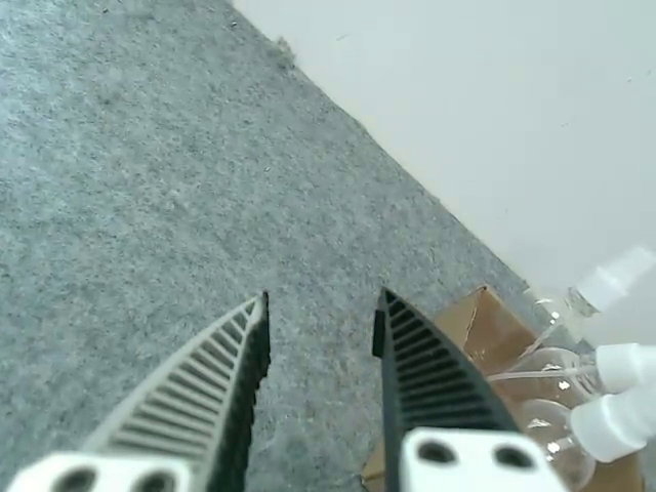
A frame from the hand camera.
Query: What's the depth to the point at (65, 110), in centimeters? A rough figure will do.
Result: The camera is 26 centimeters from the point at (65, 110).
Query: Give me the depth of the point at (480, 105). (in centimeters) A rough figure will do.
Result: Approximately 45 centimeters.
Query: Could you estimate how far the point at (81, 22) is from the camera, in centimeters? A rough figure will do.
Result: Somewhere near 30 centimeters.
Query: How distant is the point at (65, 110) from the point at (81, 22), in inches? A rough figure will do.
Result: Looks like 3 inches.
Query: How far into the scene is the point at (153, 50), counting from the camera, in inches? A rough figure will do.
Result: Close to 13 inches.
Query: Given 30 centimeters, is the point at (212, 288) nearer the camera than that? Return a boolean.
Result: True
